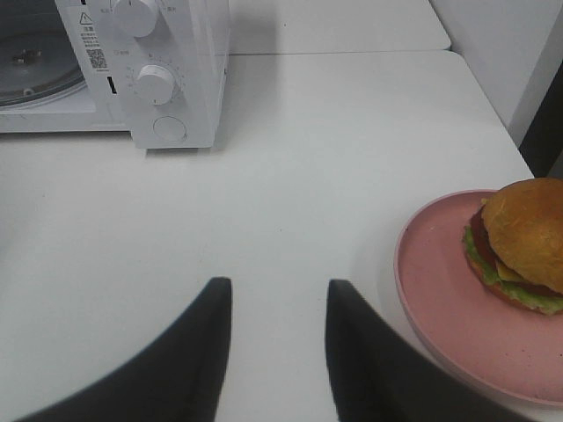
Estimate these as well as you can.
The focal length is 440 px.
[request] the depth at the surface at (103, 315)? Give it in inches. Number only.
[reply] 14
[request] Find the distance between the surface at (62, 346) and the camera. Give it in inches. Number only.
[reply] 13
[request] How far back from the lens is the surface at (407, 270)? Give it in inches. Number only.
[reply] 14
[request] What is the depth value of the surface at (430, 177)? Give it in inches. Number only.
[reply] 18
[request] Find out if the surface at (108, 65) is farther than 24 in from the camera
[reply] No
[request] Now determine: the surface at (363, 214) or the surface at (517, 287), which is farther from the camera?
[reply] surface at (363, 214)
